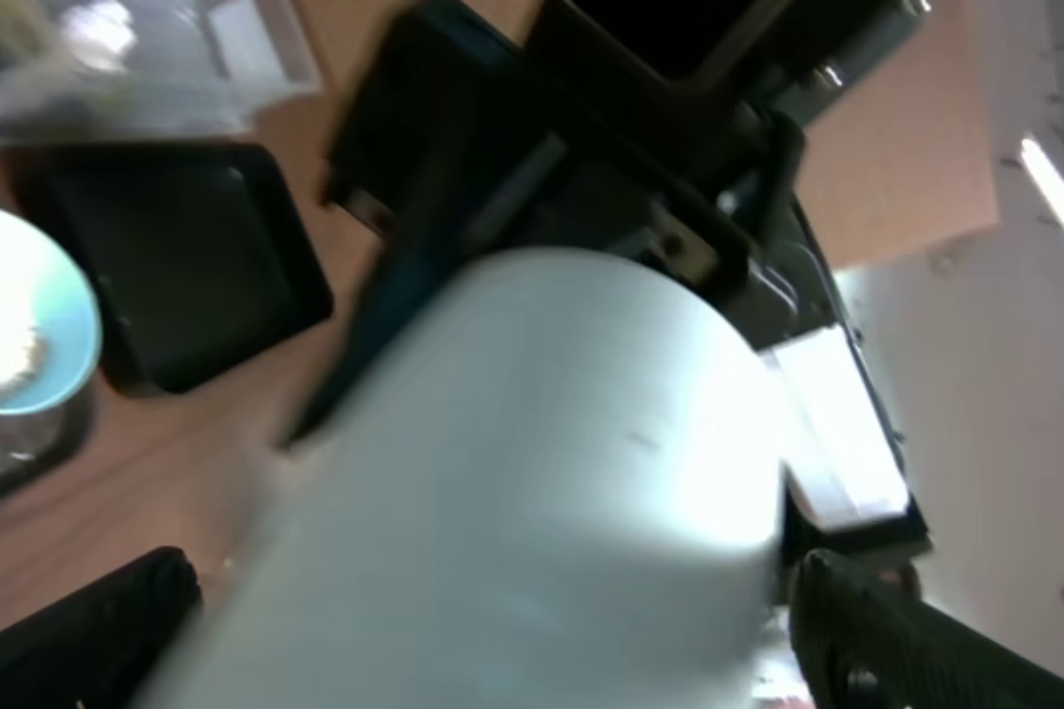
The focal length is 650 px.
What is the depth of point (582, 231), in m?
0.131
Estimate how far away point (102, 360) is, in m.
0.452
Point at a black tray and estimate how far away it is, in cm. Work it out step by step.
Location: (173, 219)
Opposite edges: (130, 147), (238, 364)
Size in the image = √((238 − 130)² + (364 − 147)²) = 242 px
True size ≈ 19.6 cm
Depth = focal length × true size / size in the image = 650 × 19.6 / 242 = 52.6 cm
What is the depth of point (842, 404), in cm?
30.8
